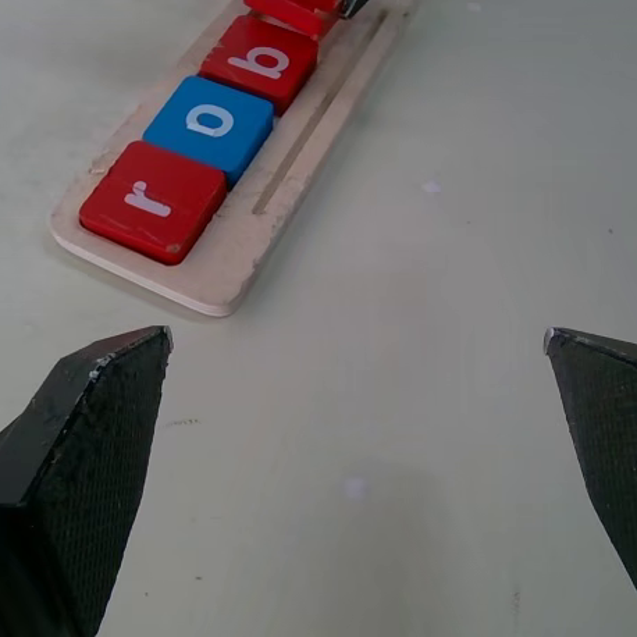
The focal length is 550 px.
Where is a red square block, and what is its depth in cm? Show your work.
Location: (153, 205)
Endpoints: (104, 178), (207, 224)
Span in the image = √((207 - 104)² + (224 - 178)²) = 113 px
Actual span ≈ 3.3 cm
Depth = focal length × actual span / span in the image = 550 × 3.3 / 113 = 16.1 cm
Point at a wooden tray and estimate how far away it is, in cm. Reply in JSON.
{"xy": [213, 278], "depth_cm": 14.9}
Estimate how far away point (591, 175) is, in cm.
18.3
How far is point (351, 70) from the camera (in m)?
0.190
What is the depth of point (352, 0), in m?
0.185
